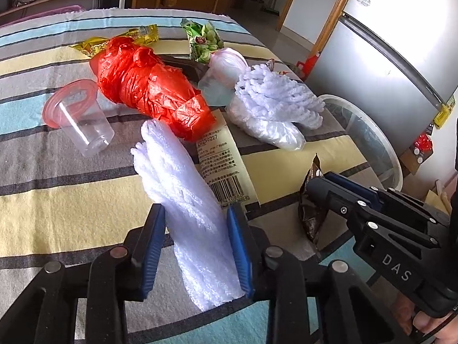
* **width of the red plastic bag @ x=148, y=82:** 4 cm.
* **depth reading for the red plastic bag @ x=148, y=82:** 15 cm.
